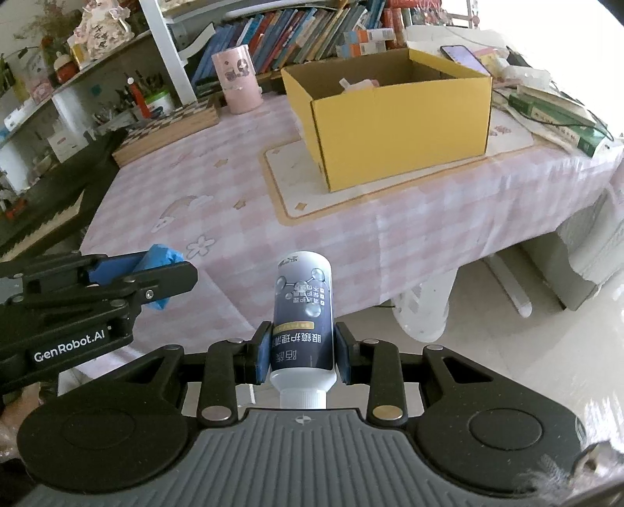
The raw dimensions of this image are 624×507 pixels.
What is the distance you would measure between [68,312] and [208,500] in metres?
0.098

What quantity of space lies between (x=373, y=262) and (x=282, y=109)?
1.352 feet

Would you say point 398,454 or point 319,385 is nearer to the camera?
point 398,454

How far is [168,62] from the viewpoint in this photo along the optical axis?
572 millimetres

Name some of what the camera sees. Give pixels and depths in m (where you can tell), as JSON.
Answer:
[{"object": "blue packet", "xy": [158, 256], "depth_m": 0.162}, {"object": "black keyboard", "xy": [39, 218]}, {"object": "white stool", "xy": [421, 312], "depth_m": 0.802}, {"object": "white cap", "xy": [304, 397], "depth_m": 0.106}, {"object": "open yellow cardboard box", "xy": [390, 113], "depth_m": 0.272}]

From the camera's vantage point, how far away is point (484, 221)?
35.7 cm

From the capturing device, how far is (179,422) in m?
0.051

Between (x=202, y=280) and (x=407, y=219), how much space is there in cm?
24.6

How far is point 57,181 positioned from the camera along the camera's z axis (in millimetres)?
616

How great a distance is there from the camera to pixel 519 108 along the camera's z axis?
386 mm

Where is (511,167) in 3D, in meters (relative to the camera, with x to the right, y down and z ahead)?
(0.289, -0.125, 0.307)

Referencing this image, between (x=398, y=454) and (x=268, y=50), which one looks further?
(x=268, y=50)

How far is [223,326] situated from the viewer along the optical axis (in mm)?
399

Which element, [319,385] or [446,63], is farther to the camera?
[446,63]

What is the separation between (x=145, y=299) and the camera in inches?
5.15

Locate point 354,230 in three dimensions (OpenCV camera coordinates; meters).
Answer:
(0.059, -0.032, 0.316)

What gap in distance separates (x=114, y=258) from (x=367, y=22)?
0.925 m

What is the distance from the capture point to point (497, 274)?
97.5 centimetres
